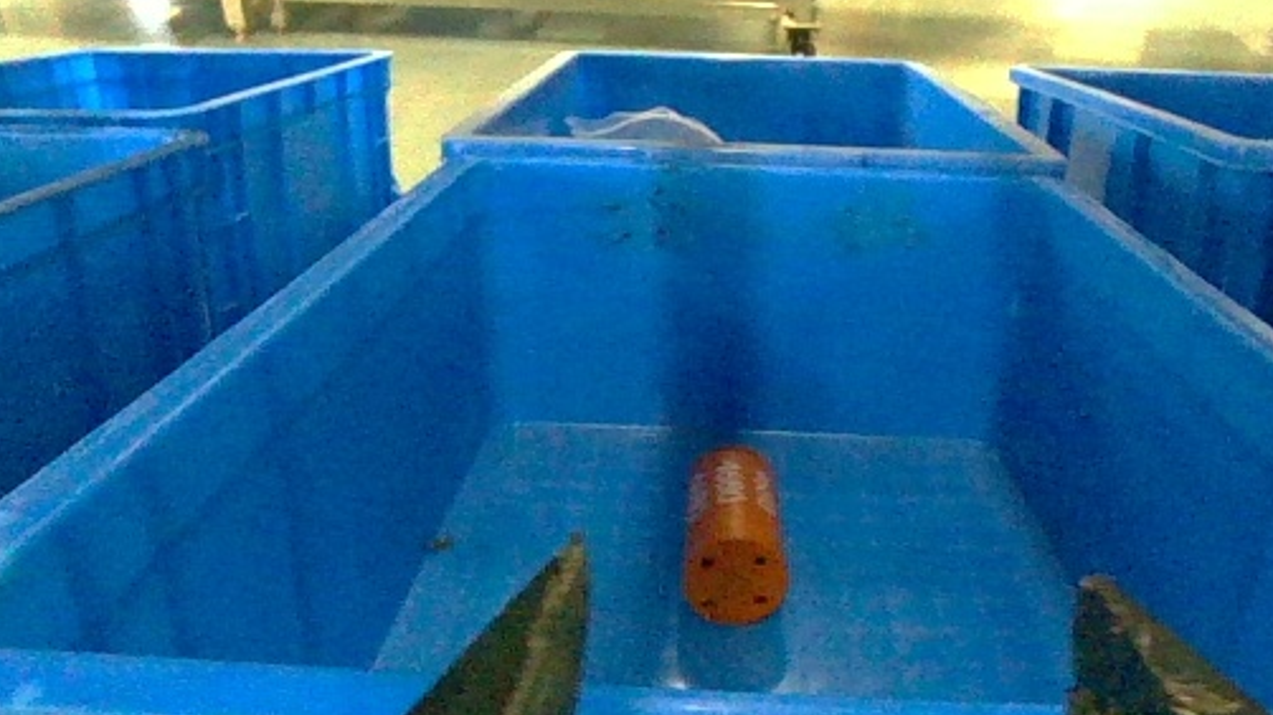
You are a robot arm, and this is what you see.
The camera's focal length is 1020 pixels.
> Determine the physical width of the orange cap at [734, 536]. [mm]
42mm.
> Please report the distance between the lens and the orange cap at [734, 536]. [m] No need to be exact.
0.42m.
